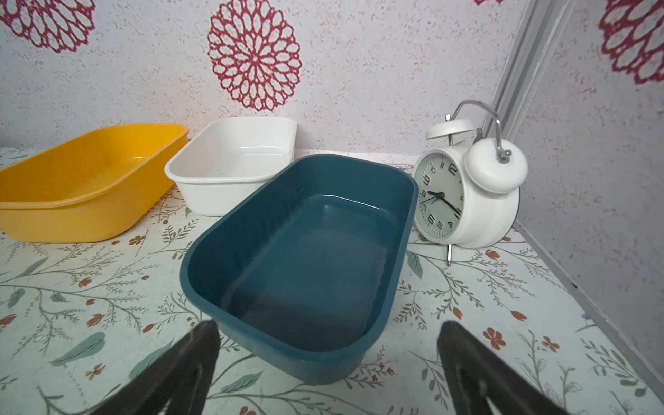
Verify: point column 563, row 213 has smaller depth from the camera than point column 488, row 102. True or false?
true
Range to the teal tub near column 298, row 251? A rough figure will do.
11 in
What depth would a depth sensor at the camera report for point column 357, row 228? A rough figure will do.
12 in
What distance separates point column 329, row 22 from the camera? A rough figure will do.
16 in
Point column 390, row 180 — depth? A rough figure will do.
12 in
I'd like the distance from the camera to point column 213, row 35. A rough figure will do.
16 in
So how far away from us is point column 510, row 116 in this picture? A rough figure will do.
16 in
